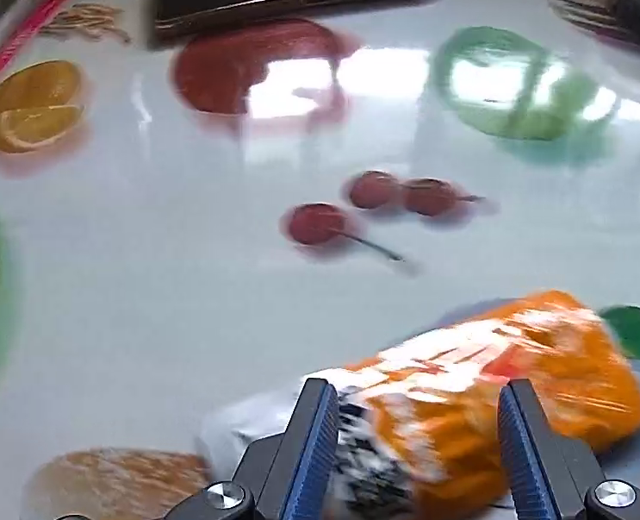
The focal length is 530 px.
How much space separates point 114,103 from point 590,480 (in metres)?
0.23

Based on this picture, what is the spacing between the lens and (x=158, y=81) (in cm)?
23.3

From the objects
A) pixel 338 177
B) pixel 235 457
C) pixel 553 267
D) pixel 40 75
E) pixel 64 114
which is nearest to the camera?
pixel 235 457

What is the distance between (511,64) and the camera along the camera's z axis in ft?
0.77

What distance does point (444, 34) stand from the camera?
24.9cm

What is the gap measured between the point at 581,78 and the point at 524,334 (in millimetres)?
156

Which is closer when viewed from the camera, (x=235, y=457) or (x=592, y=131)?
(x=235, y=457)

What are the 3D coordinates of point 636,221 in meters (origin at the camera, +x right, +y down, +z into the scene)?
(0.120, -0.015, 0.176)

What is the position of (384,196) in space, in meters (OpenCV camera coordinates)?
(0.023, -0.023, 0.187)

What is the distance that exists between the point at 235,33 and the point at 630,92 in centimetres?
20.4

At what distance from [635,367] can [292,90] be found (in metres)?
0.17

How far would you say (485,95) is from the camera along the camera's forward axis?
0.719 feet

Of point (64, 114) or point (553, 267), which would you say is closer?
point (553, 267)

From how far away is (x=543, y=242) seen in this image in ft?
0.56

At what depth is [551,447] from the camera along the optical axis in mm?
85

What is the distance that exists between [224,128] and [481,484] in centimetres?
16.3

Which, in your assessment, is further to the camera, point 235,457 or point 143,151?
point 143,151

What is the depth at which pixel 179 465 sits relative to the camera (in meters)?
0.14

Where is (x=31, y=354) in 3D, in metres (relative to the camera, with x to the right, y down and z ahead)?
(-0.097, 0.030, 0.155)

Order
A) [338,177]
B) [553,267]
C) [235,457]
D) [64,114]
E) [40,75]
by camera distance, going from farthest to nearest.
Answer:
[40,75]
[64,114]
[338,177]
[553,267]
[235,457]

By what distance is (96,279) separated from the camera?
0.17 meters

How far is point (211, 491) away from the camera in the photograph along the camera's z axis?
8.2cm

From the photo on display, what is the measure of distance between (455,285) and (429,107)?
0.291 feet
